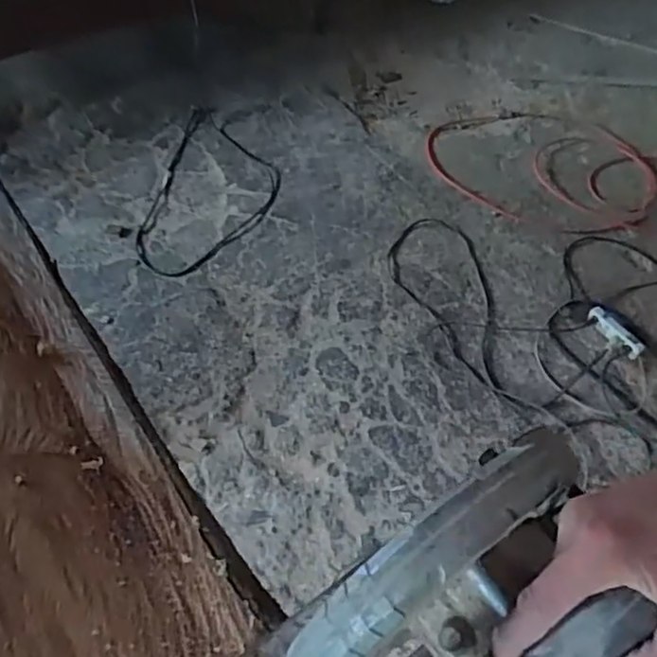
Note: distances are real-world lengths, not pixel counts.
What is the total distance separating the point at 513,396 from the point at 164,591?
102.9cm

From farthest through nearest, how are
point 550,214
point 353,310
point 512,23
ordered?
point 512,23, point 550,214, point 353,310

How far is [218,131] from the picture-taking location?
175.2cm

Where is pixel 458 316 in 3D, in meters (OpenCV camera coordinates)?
(0.304, -0.028, 1.472)

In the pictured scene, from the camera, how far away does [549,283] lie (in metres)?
1.535

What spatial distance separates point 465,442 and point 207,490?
0.530 m

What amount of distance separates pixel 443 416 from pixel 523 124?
101.1 cm

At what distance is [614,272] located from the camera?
157.2 cm

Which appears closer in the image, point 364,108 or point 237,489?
point 237,489

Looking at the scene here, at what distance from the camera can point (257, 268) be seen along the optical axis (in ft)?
5.093

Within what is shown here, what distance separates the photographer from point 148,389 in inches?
53.14

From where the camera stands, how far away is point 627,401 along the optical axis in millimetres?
1360

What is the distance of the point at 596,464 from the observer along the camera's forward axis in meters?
1.284

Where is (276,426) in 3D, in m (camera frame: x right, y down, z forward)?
(-0.109, 0.208, 1.336)

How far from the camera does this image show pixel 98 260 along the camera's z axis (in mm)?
1549

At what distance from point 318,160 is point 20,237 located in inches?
45.08

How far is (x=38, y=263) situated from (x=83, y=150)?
1.223 m

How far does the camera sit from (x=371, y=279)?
1524 mm

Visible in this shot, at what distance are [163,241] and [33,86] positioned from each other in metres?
0.668

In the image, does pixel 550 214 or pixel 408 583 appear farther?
pixel 550 214

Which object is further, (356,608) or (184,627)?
(184,627)

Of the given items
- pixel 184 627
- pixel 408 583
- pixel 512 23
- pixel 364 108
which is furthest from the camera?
pixel 512 23

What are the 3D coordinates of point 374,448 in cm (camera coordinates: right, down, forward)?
(9.4, 24.5, 128.9)
